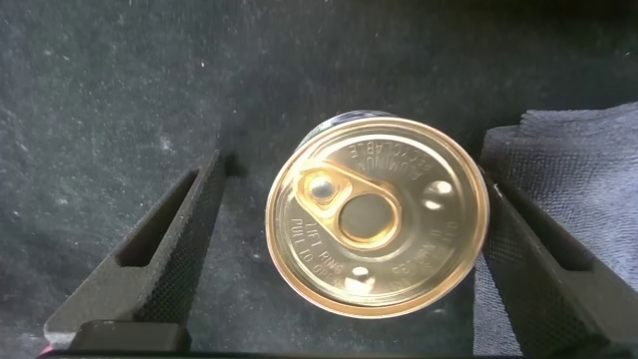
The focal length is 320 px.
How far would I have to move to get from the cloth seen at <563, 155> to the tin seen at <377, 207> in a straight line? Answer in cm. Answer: 6.5 centimeters
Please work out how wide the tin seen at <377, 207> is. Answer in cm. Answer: 6.4 centimeters
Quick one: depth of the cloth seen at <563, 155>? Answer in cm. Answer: 10.3 centimeters
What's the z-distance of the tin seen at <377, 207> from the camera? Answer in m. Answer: 0.095 meters
